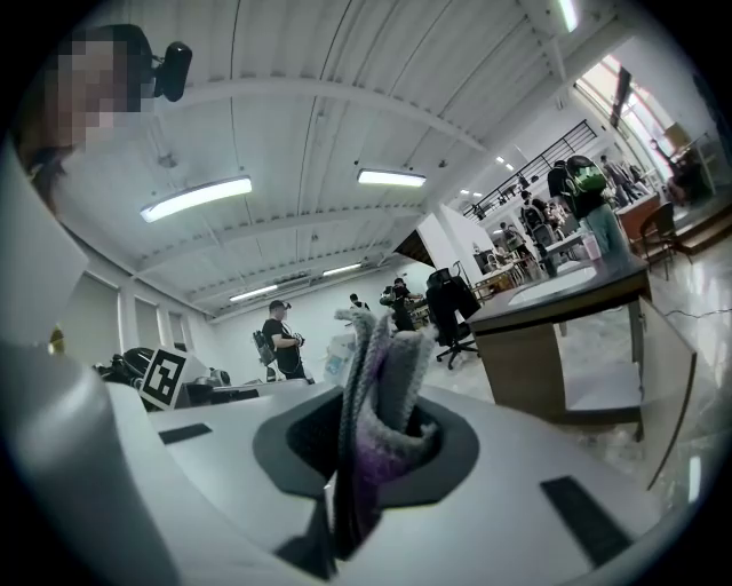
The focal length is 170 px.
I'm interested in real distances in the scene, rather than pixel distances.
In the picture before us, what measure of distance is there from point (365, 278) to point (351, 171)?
11.033 ft

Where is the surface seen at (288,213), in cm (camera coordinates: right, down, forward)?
(-130.9, -128.4, 242.8)

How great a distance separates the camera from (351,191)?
8.474 feet

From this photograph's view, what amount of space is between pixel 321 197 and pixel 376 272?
3.217 m

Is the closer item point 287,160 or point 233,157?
point 233,157

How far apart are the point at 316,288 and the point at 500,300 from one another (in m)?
4.550

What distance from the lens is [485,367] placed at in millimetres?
799

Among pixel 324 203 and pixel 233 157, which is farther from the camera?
pixel 324 203

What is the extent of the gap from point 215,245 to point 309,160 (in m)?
1.795

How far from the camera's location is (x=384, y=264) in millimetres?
5554

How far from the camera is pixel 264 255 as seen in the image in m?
3.173

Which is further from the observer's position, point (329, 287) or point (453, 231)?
point (329, 287)

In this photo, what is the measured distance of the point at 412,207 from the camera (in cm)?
375.0

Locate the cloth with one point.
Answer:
(382, 395)

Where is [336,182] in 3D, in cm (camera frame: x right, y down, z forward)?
(-51.5, -165.2, 225.8)

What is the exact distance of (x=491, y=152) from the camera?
83.78 inches

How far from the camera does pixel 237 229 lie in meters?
2.115

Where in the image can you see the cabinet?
[538,348]

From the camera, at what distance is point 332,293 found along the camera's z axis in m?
4.901
